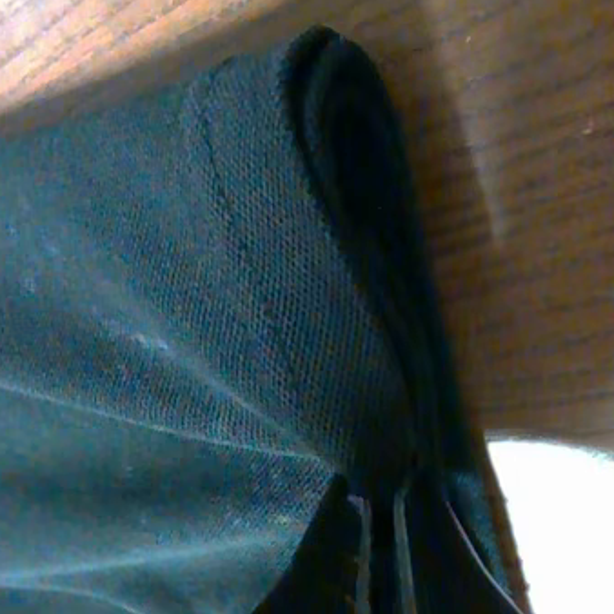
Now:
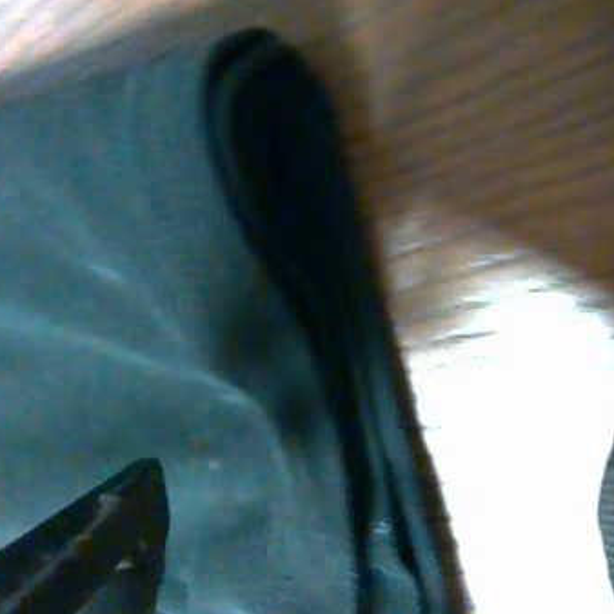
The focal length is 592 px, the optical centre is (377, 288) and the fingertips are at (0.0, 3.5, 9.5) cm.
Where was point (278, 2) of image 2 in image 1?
[346, 14]
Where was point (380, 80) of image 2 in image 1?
[470, 101]
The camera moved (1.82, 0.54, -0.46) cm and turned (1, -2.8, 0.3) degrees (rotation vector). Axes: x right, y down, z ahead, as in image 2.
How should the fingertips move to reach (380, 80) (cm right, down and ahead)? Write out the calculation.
Match in image 1: (470, 101)
Lens distortion: small
Corrected for the turn = (470, 101) rotated by (-1, 2.8, -0.3) degrees = (498, 110)
Disparity in x = 498 - 380 = 118 px
Pixels from centre = 498 - 377 = 121 px
Depth = (focal length × move right - pixels from centre × move ahead) / disparity = (592 × 1.82 - 121 × (-0.46)) / 118 = (1077.44 - (-55.66)) / 118 = 1133.1 / 118 = 9.6 cm
Right of the camera = (x - centre x) × depth / focal length = (380 - 377) × 9.6 / 592 = 0.0 cm
Down from the camera = (y - centre y) × depth / focal length = (80 - 288) × 9.6 / 592 = -3.4 cm
From the fingertips = (right, down, depth) - fingertips = (0.0, -3.4, 9.6) - (0.0, 3.5, 9.5) = (0.0, -6.9, 0.1) cm
Between the fingers? no
